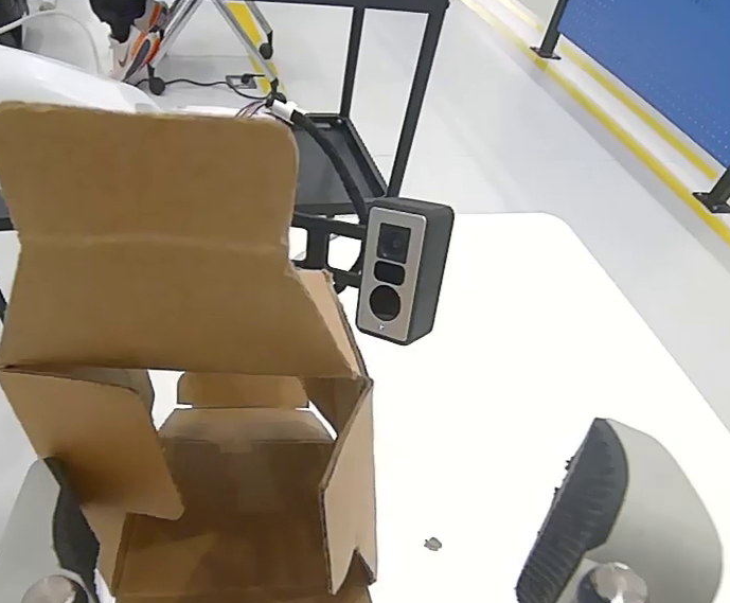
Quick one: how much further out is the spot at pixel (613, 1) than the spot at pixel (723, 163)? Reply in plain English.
The depth of the spot at pixel (613, 1) exceeds that of the spot at pixel (723, 163) by 0.39 m.
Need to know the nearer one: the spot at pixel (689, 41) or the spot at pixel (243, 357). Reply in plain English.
The spot at pixel (689, 41) and the spot at pixel (243, 357) differ in depth, and the closer of them is the spot at pixel (243, 357).
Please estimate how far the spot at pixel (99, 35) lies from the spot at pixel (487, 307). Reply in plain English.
Measured in 3D, the distance from the spot at pixel (99, 35) to the spot at pixel (487, 307) is 2.30 m.
